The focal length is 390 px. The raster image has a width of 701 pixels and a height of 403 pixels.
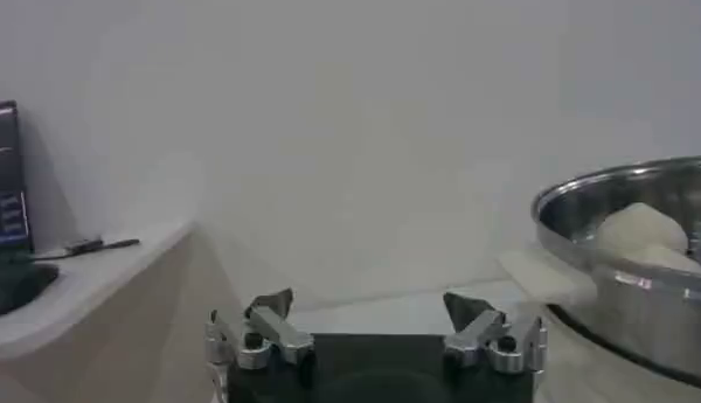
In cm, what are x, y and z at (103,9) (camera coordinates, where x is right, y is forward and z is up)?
(-38.3, 59.4, 29.7)

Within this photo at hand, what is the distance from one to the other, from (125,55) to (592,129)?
2.454 feet

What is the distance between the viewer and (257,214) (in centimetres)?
67.3

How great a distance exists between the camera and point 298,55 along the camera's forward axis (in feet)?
1.967

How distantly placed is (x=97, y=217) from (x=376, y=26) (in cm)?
58.2

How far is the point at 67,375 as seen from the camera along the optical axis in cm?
78.9

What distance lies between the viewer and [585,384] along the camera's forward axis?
30.9cm

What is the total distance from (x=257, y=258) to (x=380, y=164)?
279 mm

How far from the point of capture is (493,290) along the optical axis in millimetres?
649

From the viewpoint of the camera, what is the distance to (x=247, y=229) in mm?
682

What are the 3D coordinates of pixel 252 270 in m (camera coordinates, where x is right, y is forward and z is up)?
(-0.179, 0.705, -0.126)

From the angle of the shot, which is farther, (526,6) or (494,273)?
(494,273)

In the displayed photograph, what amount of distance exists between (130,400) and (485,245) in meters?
0.789

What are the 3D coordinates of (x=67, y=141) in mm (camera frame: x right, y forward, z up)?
(-480, 648, 101)

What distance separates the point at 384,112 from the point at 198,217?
372 millimetres

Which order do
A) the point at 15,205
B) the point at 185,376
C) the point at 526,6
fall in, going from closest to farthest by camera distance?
the point at 526,6 → the point at 15,205 → the point at 185,376

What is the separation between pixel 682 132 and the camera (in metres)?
0.588

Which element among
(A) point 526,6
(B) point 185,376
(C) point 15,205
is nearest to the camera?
(A) point 526,6

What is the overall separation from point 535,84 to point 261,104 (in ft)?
1.414

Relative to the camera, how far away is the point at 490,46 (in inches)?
22.87

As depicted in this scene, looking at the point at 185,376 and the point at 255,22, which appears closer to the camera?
the point at 255,22

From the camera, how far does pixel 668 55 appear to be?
1.847 ft

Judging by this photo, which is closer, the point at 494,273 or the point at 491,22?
the point at 491,22
